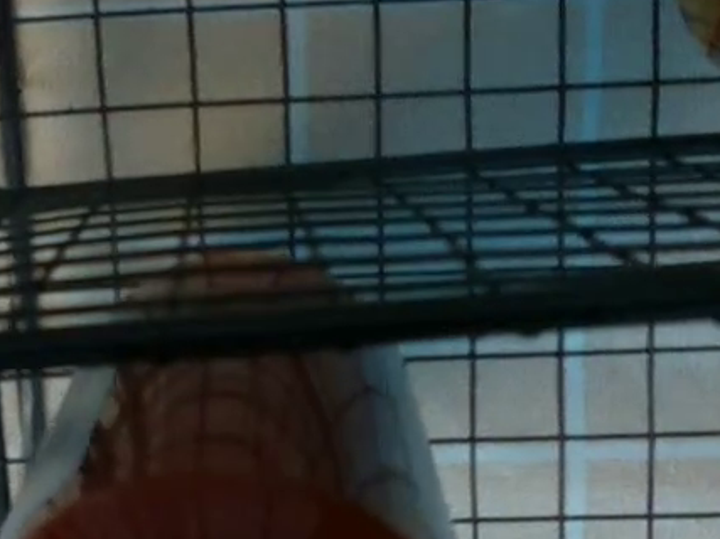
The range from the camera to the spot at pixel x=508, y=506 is 27.9 centimetres.
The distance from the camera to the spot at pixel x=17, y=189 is 25.4 centimetres.
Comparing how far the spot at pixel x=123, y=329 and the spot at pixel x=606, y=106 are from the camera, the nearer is the spot at pixel x=123, y=329.
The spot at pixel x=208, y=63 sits 25.8 centimetres from the camera.
